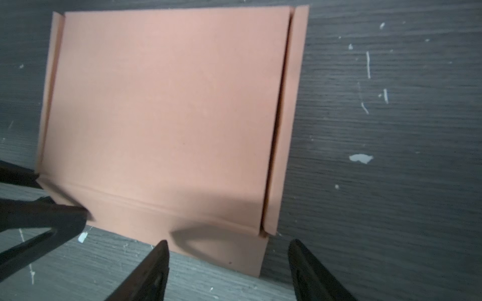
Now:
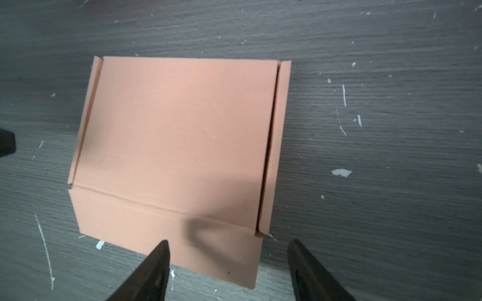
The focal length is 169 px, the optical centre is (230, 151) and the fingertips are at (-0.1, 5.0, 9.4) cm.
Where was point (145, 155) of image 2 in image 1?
[123, 136]
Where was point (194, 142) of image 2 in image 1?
[184, 119]
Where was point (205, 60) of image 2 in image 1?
[193, 11]
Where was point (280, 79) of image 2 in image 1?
[293, 34]
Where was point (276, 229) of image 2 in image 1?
[282, 222]
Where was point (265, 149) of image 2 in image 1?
[273, 131]
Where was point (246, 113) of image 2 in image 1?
[250, 81]
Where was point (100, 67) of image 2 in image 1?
[62, 26]
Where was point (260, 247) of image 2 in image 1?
[265, 245]
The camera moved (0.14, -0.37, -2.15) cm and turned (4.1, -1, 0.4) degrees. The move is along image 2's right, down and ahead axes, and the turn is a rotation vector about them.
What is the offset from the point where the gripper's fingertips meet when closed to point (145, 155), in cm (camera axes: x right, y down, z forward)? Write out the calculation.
Match in image 1: (123, 136)
Lens distortion: small
Without the rotation = (123, 136) rotated by (-4.1, 1, -0.4) degrees = (127, 149)
Parallax in x = 127 − 145 = -18 px
Pixels from centre = 127 − 230 = -103 px
Depth = (focal length × move right − pixels from centre × move ahead) / parallax = (169 × 0.14 − (-103) × (-2.15)) / (-18) = (23.66 − 221.45) / (-18) = -197.79 / (-18) = 11.0 cm
Right of the camera = (x − centre x) × depth / focal length = (145 − 230) × 11.0 / 169 = -5.5 cm
Down from the camera = (y − centre y) × depth / focal length = (155 − 151) × 11.0 / 169 = 0.3 cm
Offset = (right, down, depth) − fingertips = (-5.5, 0.3, 11.0) − (-0.1, 5.0, 9.4) = (-5.4, -4.7, 1.6) cm
Between the fingers? no
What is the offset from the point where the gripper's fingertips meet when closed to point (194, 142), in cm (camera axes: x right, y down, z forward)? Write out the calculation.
Match in image 1: (184, 119)
Lens distortion: small, but non-square pixels can throw off triangulation
Estimated depth ≈ 11.1 cm
Right of the camera = (x − centre x) × depth / focal length = (194 − 230) × 11.1 / 169 = -2.4 cm
Down from the camera = (y − centre y) × depth / focal length = (142 − 151) × 11.1 / 169 = -0.6 cm
Offset = (right, down, depth) − fingertips = (-2.4, -0.6, 11.1) − (-0.1, 5.0, 9.4) = (-2.3, -5.6, 1.7) cm
Between the fingers? no
